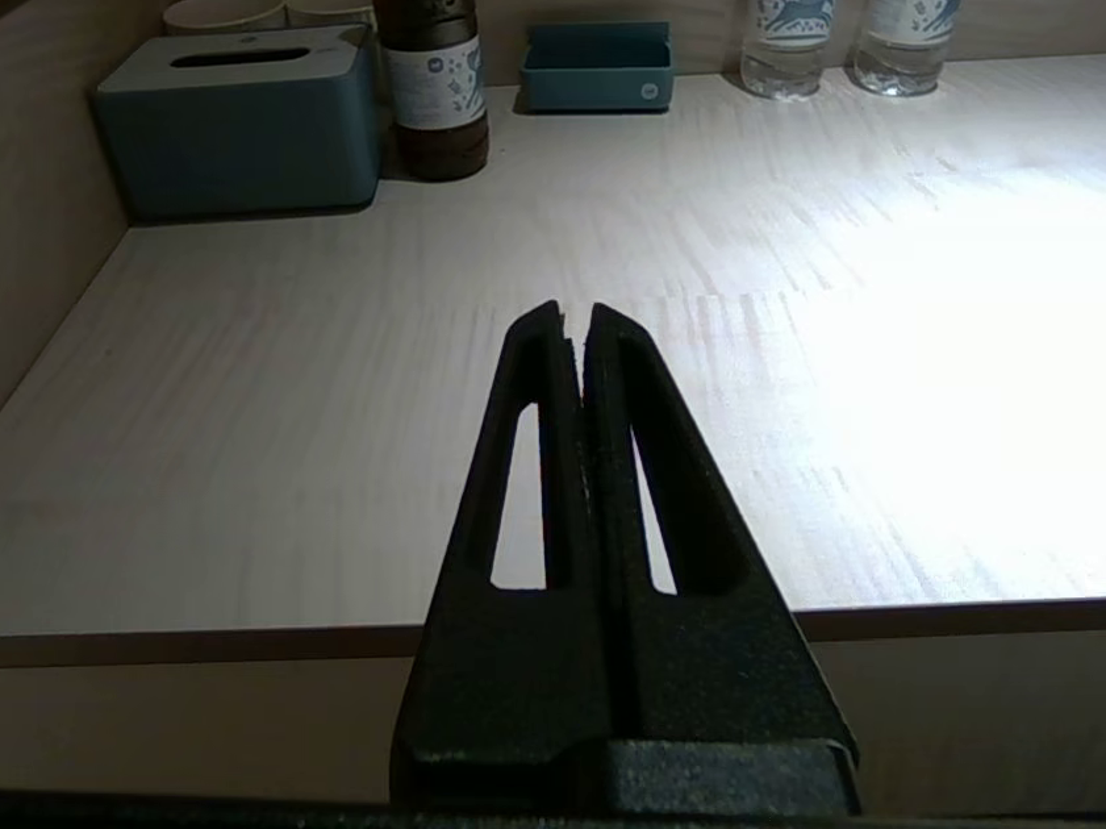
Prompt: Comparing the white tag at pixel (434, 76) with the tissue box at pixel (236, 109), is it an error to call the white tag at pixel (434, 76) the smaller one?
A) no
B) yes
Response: A

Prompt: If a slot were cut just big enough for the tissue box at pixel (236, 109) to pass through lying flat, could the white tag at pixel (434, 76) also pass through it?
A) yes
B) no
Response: A

